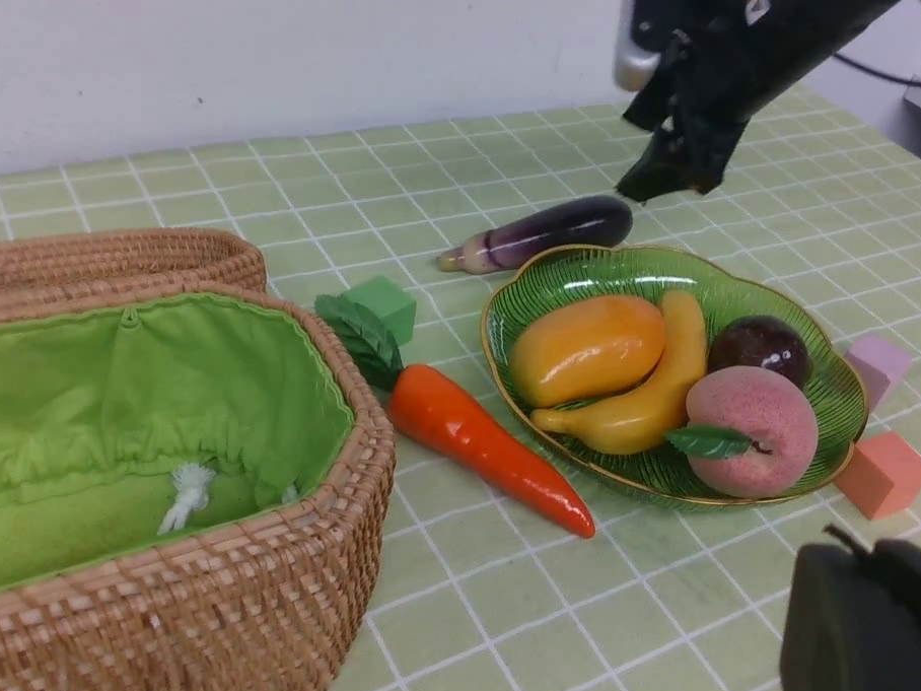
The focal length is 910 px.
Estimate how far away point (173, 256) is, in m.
0.559
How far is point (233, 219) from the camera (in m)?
0.700
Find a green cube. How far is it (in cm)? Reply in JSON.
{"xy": [378, 292], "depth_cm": 58.9}
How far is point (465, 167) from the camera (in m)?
0.826
